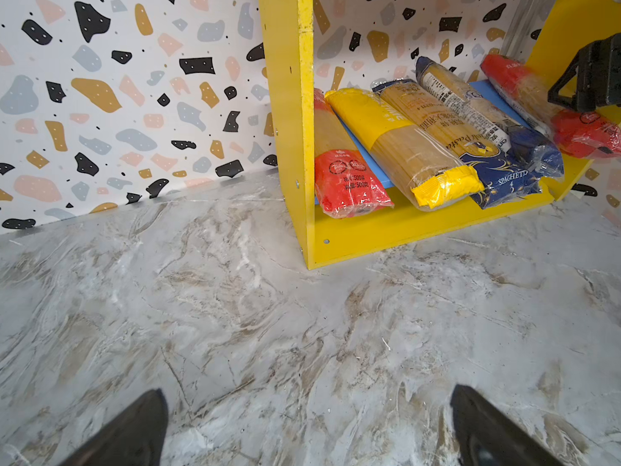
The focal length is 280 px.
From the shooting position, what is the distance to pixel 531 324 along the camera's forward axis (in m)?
0.397

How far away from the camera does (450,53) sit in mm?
640

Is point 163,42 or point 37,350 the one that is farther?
point 163,42

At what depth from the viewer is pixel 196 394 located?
34.5cm

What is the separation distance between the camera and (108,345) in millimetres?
387

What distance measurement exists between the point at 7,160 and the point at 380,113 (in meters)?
0.595

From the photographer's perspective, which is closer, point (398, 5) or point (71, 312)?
point (71, 312)

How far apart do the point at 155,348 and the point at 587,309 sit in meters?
0.620

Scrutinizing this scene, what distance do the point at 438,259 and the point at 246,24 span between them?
1.558 ft

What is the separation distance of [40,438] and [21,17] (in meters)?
0.488

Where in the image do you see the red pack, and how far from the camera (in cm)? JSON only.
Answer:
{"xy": [578, 129], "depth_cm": 37.2}

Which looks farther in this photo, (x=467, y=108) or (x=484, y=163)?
(x=467, y=108)

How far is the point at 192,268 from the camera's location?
46.6 centimetres

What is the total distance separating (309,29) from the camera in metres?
0.233

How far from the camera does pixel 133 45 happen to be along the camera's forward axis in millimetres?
437

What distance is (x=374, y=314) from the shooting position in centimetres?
41.1

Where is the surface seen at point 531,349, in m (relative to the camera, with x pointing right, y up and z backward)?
(0.297, -0.147, -0.375)

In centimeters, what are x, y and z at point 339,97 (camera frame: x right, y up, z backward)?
(4.6, 20.0, -46.3)
